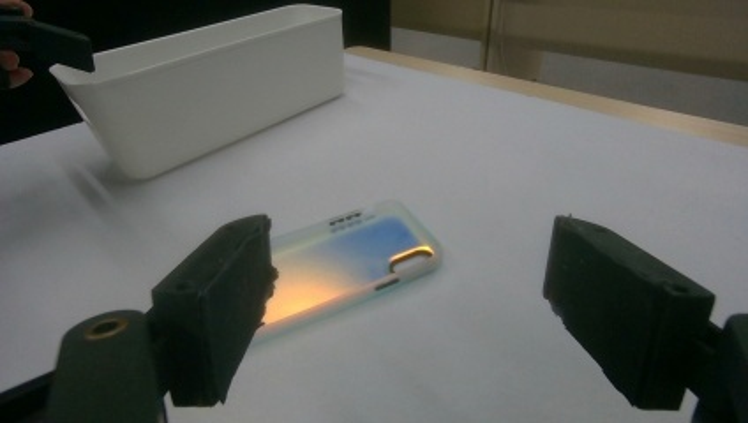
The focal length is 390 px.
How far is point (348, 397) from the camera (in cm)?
18.6
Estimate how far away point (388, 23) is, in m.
1.499
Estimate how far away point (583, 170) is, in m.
0.317
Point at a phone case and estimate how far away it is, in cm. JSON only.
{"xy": [367, 251], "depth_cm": 26.3}
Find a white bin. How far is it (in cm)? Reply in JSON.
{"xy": [187, 90], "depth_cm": 33.8}
